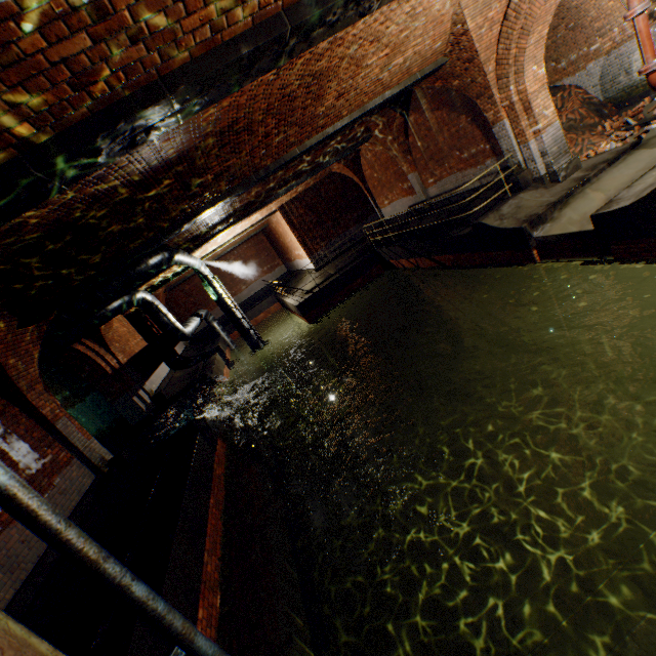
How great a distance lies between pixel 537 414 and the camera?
9.43 m

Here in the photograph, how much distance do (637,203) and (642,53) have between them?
3.05 m

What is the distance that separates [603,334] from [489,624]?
721cm

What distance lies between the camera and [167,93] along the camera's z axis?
2.79 metres

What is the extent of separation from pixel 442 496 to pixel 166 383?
12.1m

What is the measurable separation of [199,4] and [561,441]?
417 inches

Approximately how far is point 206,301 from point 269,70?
981 inches

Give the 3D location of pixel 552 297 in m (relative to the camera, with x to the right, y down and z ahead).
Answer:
(6.17, -0.83, 8.99)

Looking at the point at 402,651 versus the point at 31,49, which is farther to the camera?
the point at 402,651

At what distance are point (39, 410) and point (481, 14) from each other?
13.2 meters

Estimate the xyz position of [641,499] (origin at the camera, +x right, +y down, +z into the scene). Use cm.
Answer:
(631, 346, 661)

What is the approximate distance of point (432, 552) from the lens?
26.5 ft

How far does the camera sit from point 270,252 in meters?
27.3

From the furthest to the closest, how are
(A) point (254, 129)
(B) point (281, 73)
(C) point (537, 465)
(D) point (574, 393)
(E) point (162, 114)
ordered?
(D) point (574, 393)
(C) point (537, 465)
(A) point (254, 129)
(B) point (281, 73)
(E) point (162, 114)

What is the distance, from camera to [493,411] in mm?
10609

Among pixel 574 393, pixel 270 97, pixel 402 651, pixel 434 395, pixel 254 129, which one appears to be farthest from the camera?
pixel 434 395

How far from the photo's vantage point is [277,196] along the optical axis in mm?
12641

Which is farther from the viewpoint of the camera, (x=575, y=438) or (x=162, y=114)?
(x=575, y=438)

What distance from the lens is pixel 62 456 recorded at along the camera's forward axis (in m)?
7.30

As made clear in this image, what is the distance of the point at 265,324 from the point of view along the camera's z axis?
25.9 meters

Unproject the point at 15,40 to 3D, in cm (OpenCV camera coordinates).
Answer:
(-187, -172, 196)

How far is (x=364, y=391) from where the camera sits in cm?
1589
